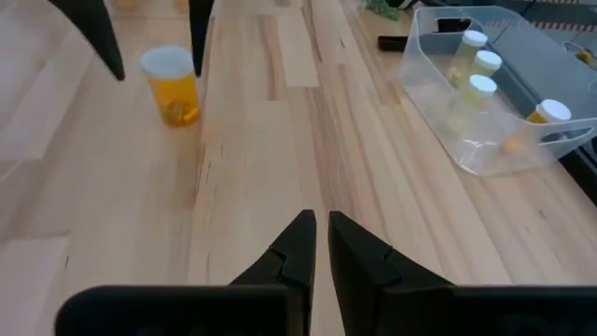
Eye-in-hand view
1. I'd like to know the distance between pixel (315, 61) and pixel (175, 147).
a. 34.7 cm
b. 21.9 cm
b
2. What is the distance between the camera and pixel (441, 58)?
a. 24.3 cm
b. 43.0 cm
b
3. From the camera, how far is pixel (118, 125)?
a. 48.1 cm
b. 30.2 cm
b
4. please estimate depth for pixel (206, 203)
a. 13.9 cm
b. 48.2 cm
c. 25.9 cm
c
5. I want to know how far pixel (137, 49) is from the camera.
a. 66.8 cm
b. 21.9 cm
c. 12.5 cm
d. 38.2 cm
d
